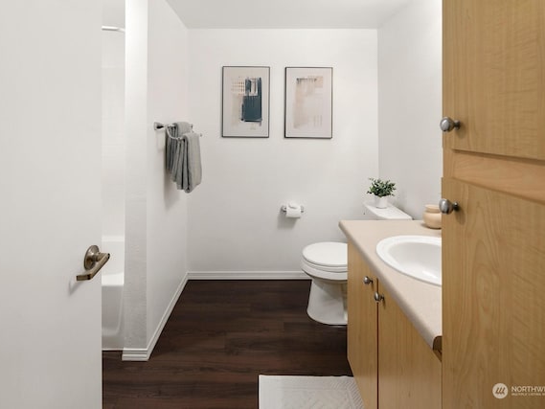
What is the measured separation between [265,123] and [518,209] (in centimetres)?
295

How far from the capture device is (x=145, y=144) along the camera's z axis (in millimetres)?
2150

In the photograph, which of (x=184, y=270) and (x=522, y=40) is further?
(x=184, y=270)

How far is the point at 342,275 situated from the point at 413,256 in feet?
2.80

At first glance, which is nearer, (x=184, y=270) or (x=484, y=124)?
(x=484, y=124)

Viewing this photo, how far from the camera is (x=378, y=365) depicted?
1.42 metres

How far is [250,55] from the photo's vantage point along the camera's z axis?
3.32 m

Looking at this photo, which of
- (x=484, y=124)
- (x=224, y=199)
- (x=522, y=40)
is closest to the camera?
(x=522, y=40)

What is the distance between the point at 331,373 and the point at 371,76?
2.53m

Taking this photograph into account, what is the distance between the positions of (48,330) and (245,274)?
2.74 m

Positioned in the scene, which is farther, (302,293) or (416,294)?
(302,293)

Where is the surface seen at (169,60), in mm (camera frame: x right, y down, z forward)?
(-741, -1028, 2637)

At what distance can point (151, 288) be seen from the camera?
91.0 inches

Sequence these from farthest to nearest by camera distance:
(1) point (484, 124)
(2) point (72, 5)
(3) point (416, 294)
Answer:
1. (3) point (416, 294)
2. (2) point (72, 5)
3. (1) point (484, 124)

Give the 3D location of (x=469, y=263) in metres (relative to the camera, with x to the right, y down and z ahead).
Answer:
(0.36, 0.11, 0.69)

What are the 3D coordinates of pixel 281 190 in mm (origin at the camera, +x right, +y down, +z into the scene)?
(79, -134, 3469)

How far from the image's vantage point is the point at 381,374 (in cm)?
138

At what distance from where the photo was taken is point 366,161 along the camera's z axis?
3457 millimetres

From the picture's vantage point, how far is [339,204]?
11.5 ft

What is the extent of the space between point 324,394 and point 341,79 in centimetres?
259

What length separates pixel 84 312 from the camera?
1018 mm

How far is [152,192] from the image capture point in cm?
229

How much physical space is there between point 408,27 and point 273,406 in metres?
2.63
